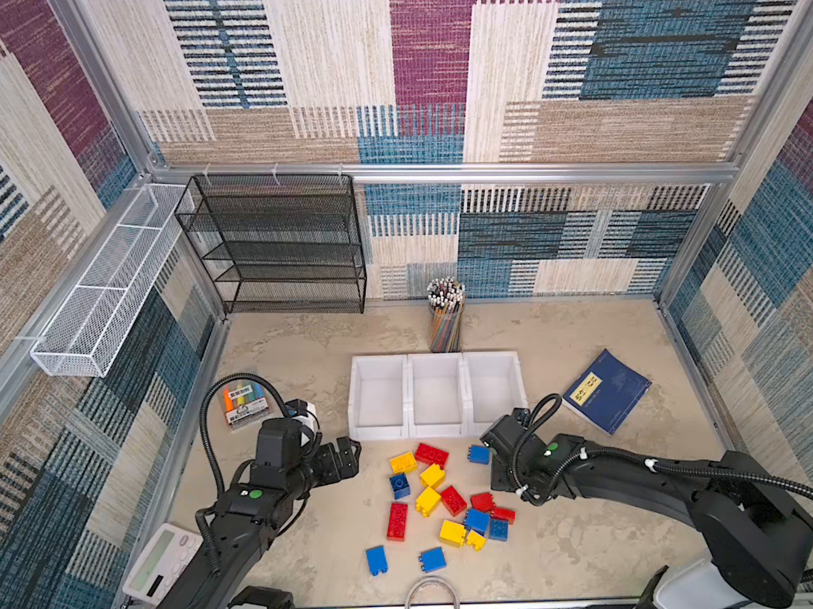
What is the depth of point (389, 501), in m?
0.895
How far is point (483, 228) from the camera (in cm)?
110.1
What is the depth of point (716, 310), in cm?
105.8
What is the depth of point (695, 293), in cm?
114.1
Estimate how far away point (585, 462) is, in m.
0.598
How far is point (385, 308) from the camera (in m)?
1.225
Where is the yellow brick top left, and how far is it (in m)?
(405, 464), 0.932 m
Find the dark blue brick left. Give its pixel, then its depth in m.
(400, 483), 0.875 m
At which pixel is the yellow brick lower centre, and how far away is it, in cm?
(429, 499), 87.1 cm
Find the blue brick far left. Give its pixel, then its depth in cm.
(377, 559), 81.8 cm
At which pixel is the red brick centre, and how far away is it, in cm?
(450, 498), 88.4 cm
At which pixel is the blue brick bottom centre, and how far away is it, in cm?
(433, 559), 82.7 cm
